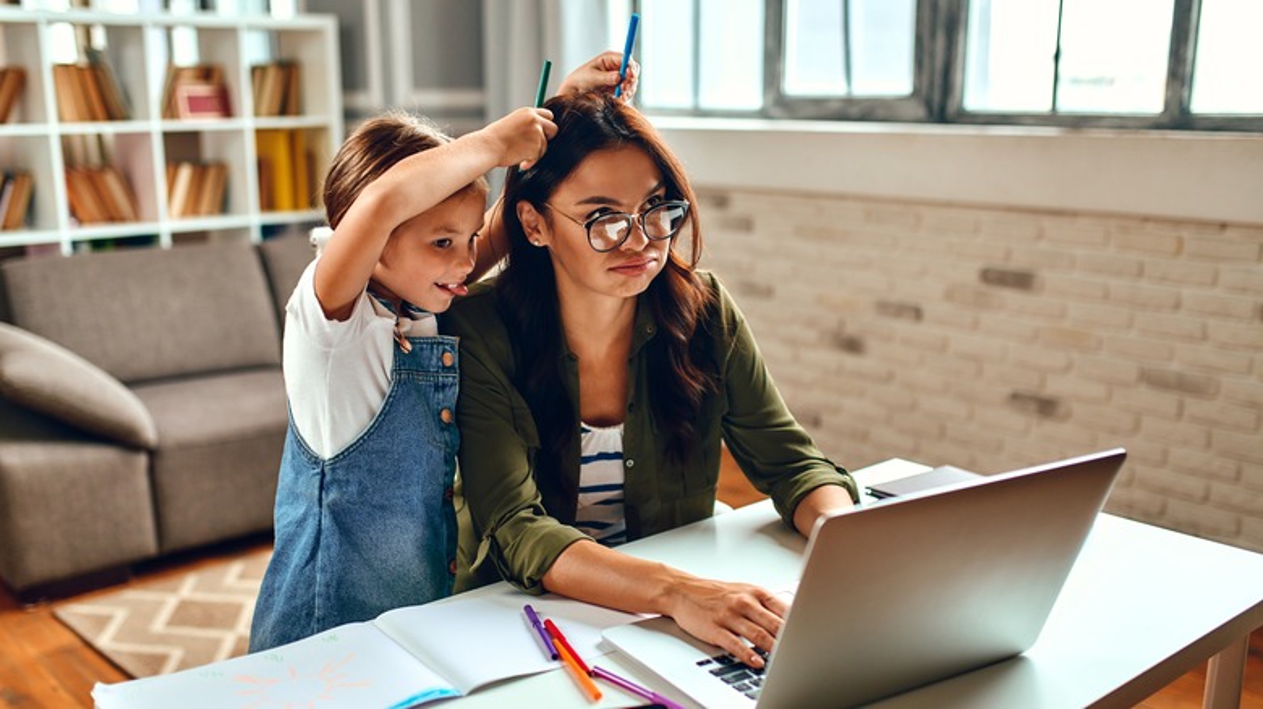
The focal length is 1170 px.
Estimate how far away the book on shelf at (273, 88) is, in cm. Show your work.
Opposite edges: (276, 60), (276, 116)
Actual size across the line of sight ≈ 21.5 cm
Size in pixels = 116 − 60 = 56 px
Distance = focal length × actual size ÷ size in pixels = 1170 × 21.5 ÷ 56 = 449.2 cm
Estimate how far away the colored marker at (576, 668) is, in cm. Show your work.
Opposite edges: (552, 637), (598, 702)
Actual size across the line of sight ≈ 7.7 cm
Size in pixels = √((598 − 552)² + (702 − 637)²) = 80 px
Distance = focal length × actual size ÷ size in pixels = 1170 × 7.7 ÷ 80 = 112.6 cm
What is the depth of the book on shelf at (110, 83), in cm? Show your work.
Opposite edges: (91, 46), (120, 120)
Actual size across the line of sight ≈ 27.9 cm
Size in pixels = √((120 − 91)² + (120 − 46)²) = 79 px
Distance = focal length × actual size ÷ size in pixels = 1170 × 27.9 ÷ 79 = 413.2 cm
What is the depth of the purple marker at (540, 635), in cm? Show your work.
Opposite edges: (524, 604), (555, 660)
Actual size across the line of sight ≈ 6.7 cm
Size in pixels = √((555 − 524)² + (660 − 604)²) = 64 px
Distance = focal length × actual size ÷ size in pixels = 1170 × 6.7 ÷ 64 = 122.5 cm
